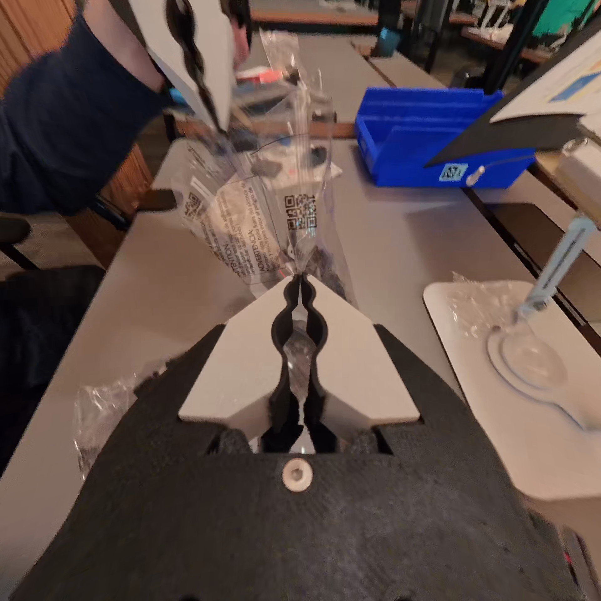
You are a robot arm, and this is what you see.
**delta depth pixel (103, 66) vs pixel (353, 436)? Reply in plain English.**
About 186mm further away.

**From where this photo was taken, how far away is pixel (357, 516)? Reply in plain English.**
That's 44mm.

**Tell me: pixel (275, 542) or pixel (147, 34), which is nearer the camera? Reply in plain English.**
Looks like pixel (275, 542).

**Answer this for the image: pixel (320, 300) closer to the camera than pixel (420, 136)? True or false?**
true

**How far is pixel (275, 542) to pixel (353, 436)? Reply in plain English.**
About 33mm apart.

